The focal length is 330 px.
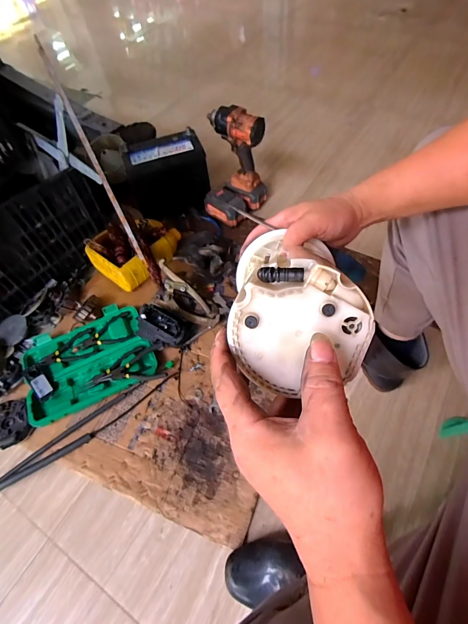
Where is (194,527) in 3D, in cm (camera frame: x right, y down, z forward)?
(-7.3, 40.5, 61.6)

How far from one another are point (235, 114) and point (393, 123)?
84.9 centimetres

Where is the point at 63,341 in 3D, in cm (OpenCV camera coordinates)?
(-44.2, 7.7, 85.1)

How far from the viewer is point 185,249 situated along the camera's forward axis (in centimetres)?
97.6

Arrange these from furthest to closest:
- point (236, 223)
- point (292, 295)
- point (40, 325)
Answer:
1. point (236, 223)
2. point (40, 325)
3. point (292, 295)

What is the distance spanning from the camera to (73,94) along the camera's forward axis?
1766mm

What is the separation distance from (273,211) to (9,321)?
83.7cm

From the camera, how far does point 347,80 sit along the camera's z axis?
1551mm

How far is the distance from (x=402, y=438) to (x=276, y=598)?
502 millimetres

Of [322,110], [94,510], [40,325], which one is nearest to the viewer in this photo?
[94,510]

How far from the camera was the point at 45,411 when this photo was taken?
749 mm

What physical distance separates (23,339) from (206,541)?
671 millimetres

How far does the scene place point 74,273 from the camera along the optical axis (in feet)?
3.200

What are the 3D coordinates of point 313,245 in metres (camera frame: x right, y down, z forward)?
(0.093, -0.077, 0.382)

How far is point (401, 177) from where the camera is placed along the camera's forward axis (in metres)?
0.350

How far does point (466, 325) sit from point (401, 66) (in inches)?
73.38

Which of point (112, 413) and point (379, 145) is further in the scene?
point (379, 145)

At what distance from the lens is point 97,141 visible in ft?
3.718

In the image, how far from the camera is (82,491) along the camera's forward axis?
69.3 cm

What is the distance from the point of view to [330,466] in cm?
16.0

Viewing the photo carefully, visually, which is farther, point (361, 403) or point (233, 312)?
point (361, 403)

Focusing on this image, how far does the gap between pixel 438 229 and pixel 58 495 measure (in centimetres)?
83.7

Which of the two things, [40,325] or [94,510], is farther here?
[40,325]
